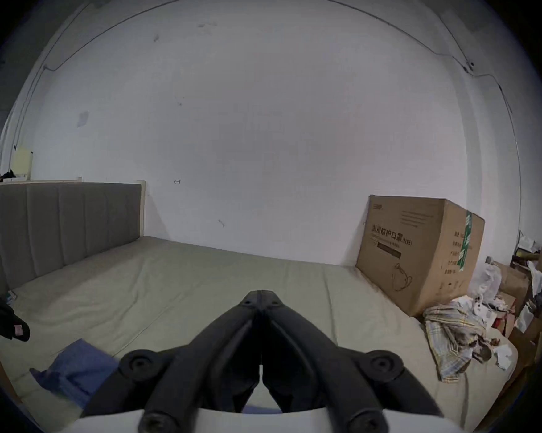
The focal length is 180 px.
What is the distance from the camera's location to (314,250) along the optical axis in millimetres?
1085

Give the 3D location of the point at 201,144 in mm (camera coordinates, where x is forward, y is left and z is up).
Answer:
(975, 427, 453)

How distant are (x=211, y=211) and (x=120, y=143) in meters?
0.933

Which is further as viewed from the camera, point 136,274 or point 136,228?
point 136,228

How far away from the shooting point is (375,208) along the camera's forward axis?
3.222 feet

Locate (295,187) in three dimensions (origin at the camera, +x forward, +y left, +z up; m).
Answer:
(1.034, -0.147, 0.176)

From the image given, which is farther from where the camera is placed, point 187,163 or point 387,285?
point 187,163

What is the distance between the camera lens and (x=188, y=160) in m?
0.984

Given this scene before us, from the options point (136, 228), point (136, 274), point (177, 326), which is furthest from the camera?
point (136, 228)

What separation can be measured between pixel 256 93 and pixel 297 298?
1.167 m

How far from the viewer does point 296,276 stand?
83.2 cm

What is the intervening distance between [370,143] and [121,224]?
1653 mm

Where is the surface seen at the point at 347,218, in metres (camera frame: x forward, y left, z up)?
(1.071, -0.495, -0.013)

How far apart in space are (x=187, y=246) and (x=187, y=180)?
1.356 ft

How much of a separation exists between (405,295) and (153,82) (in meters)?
2.052

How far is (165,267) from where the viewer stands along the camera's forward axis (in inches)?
25.99

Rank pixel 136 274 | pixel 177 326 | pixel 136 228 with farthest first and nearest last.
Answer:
pixel 136 228 > pixel 136 274 > pixel 177 326

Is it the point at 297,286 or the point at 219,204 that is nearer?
the point at 297,286

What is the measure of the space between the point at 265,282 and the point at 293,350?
70.2cm

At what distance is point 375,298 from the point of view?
661 mm

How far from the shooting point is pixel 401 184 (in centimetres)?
105.1

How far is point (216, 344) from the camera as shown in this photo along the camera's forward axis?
0.183 ft

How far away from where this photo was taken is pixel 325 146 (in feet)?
3.301
